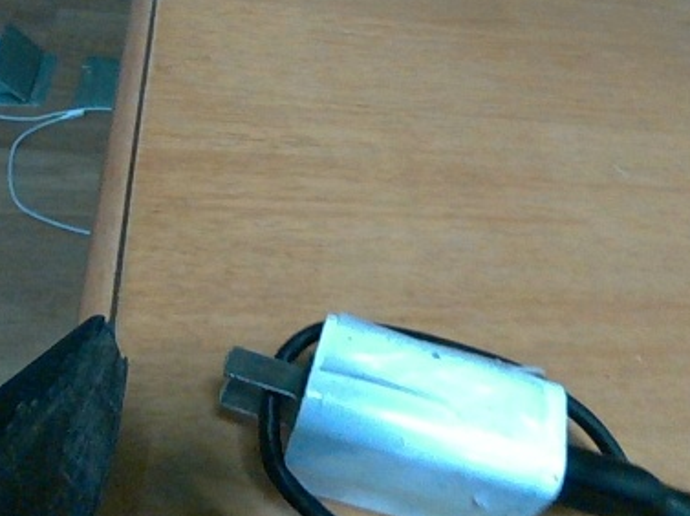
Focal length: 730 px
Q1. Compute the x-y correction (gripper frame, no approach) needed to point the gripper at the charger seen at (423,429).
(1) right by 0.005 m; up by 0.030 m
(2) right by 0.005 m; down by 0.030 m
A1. (2)

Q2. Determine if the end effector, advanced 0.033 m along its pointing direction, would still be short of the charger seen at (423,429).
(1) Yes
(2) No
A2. (2)

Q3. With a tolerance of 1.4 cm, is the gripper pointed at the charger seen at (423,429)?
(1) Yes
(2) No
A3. (2)

